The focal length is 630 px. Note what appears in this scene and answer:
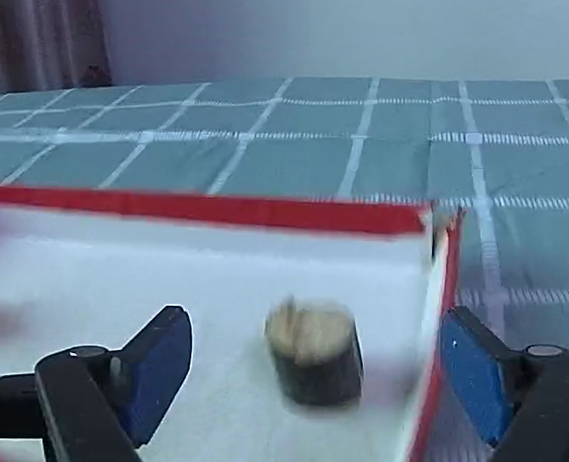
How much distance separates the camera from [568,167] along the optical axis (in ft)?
1.392

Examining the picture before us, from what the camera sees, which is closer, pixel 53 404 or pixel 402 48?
pixel 53 404

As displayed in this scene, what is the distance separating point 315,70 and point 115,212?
91.4 centimetres

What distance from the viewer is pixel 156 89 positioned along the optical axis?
695mm

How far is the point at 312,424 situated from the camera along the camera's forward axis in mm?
244

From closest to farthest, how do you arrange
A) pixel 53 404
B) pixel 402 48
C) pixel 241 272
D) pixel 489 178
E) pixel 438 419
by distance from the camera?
pixel 53 404, pixel 438 419, pixel 241 272, pixel 489 178, pixel 402 48

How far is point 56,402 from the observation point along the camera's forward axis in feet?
0.263

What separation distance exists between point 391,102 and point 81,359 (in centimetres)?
52.3

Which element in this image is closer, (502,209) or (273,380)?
(273,380)

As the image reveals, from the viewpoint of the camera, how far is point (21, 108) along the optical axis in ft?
2.262

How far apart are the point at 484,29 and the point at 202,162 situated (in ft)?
2.434

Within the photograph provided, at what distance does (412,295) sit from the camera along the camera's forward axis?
12.20 inches

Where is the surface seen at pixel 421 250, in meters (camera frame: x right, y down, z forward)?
(0.071, 0.011, 0.327)

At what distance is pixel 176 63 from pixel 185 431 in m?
1.220

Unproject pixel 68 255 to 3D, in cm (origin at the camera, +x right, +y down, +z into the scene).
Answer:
(-13.2, 1.6, 37.4)

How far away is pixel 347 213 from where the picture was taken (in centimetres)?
33.3

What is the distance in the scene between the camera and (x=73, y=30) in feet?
4.541

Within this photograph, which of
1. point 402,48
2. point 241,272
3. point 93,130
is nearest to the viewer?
point 241,272

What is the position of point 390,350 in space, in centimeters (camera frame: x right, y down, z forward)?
(4.6, 5.3, 27.6)

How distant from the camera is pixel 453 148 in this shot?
18.47 inches

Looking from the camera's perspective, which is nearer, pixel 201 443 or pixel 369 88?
pixel 201 443

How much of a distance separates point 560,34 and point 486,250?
797 millimetres

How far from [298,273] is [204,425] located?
111 millimetres
